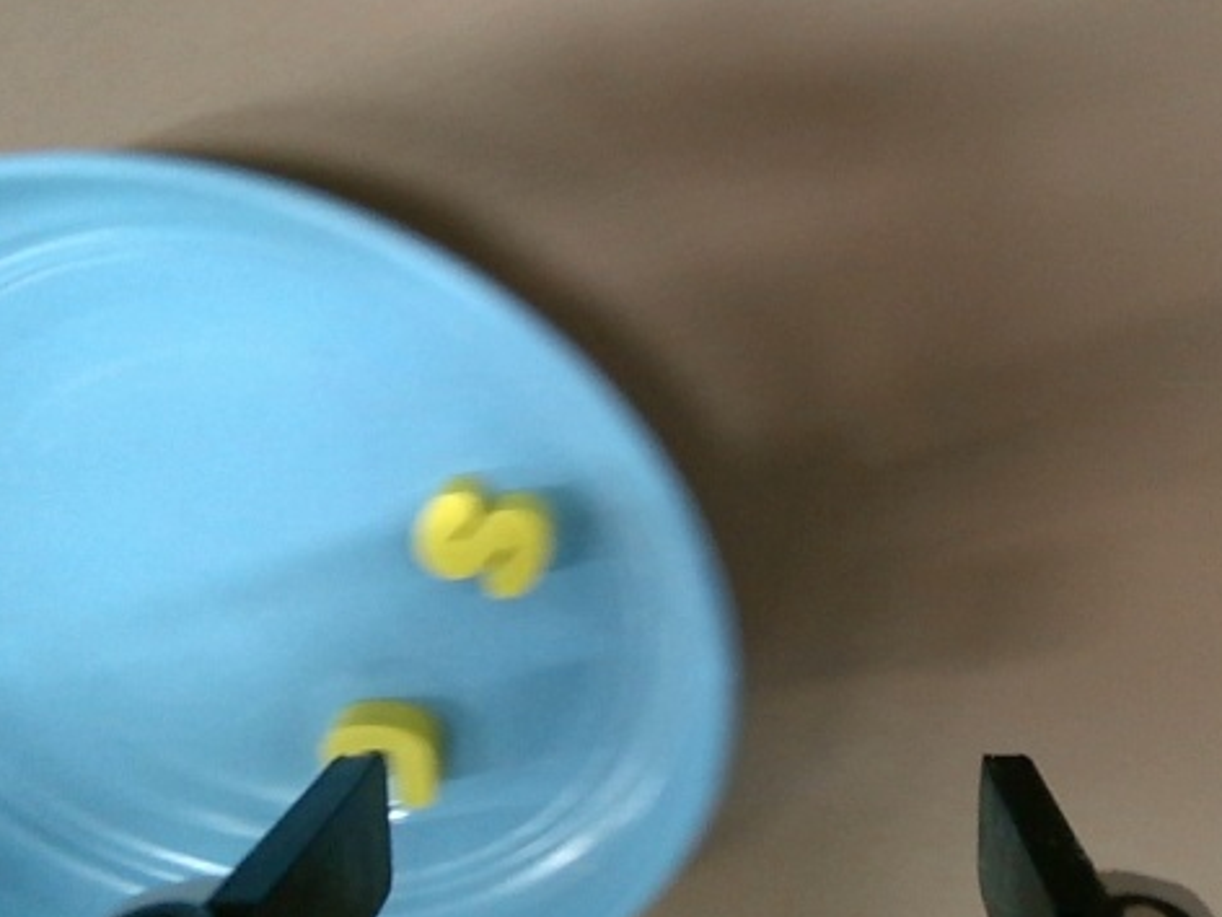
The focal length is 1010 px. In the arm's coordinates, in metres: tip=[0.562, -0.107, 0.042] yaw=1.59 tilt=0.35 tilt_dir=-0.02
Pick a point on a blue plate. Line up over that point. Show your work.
Blue plate: pixel (151, 361)
Spot straight below the gripper: (697, 666)
Gap right in the picture ≈ -0.100 m
Gap up in the picture ≈ 0.056 m
Picture right, in the arm's axes = (cos(yaw), sin(yaw)) = (cos(1.59), sin(1.59)) = (-0.019, 1.000)
Picture up, in the arm's axes = (-sin(yaw), cos(yaw)) = (-1.000, -0.019)
Move = gap right · picture right + gap up · picture up = -0.100 · (-0.019, 1.000) + 0.056 · (-1.000, -0.019) = (-0.054, -0.101) m
New position = tip + move = (0.562, -0.107) + (-0.054, -0.101) = (0.508, -0.208) m
Length of the move = √((-0.054)² + (-0.101)²) = 0.115 m
Lined up before the move (within 0.02 m)? 0.115 ≥ 0.02, so no
